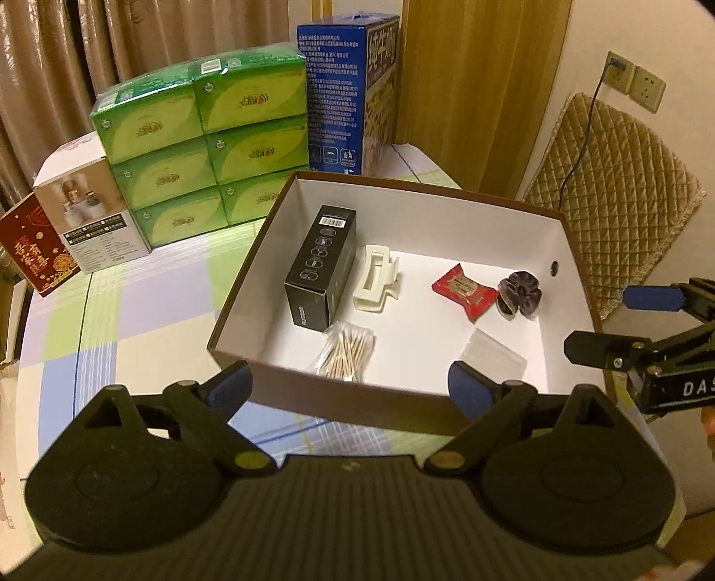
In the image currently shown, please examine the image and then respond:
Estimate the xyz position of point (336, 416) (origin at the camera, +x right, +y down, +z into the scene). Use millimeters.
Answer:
(-13, 125, 296)

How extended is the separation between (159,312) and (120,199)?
163 millimetres

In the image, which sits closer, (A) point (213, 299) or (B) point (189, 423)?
(B) point (189, 423)

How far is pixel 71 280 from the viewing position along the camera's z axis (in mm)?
404

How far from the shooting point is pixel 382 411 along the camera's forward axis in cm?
25.6

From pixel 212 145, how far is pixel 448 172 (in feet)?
1.945

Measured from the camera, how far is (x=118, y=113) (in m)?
0.272

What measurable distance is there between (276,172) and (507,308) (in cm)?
35.8

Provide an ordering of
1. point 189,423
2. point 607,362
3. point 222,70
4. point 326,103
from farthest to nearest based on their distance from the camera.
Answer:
point 326,103 → point 222,70 → point 607,362 → point 189,423

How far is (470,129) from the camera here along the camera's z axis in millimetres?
692

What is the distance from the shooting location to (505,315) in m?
0.386

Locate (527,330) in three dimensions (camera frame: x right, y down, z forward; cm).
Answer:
(22.4, 6.0, 37.5)

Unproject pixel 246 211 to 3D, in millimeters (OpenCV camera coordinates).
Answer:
(-154, -107, 471)

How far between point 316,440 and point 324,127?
1.283ft

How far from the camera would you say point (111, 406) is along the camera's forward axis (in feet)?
0.231

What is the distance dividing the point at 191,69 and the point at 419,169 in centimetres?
43.4

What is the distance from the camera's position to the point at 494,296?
0.382m

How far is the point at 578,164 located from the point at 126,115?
2.976ft

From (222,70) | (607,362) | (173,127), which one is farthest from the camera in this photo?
(173,127)

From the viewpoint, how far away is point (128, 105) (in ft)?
0.890

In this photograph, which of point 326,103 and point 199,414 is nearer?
point 199,414

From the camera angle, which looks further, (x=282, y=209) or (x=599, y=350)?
(x=282, y=209)

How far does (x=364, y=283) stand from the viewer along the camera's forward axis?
0.385 m
